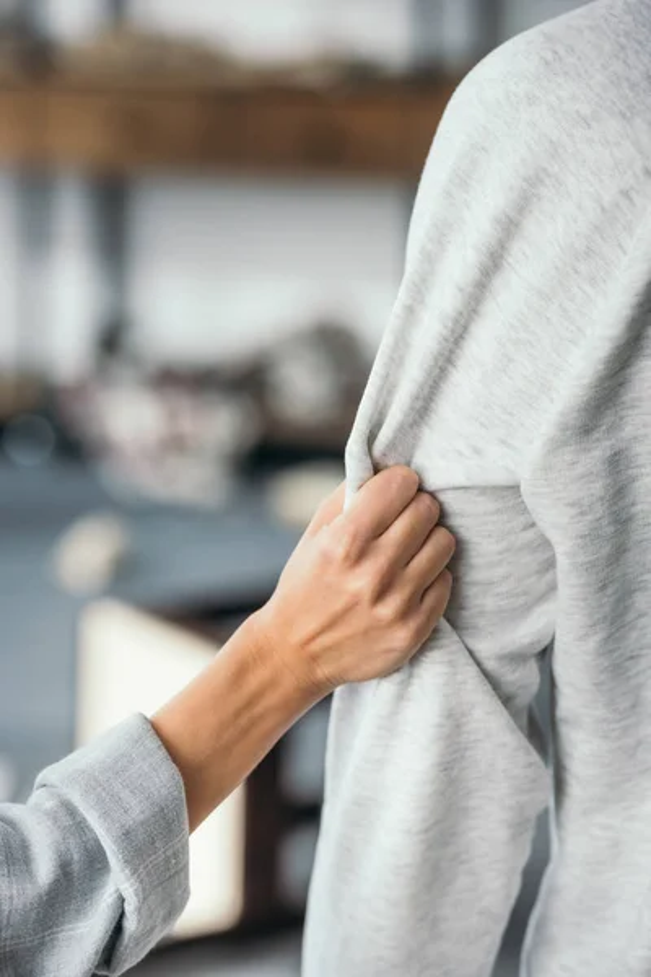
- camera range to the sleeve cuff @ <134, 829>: 0.993m
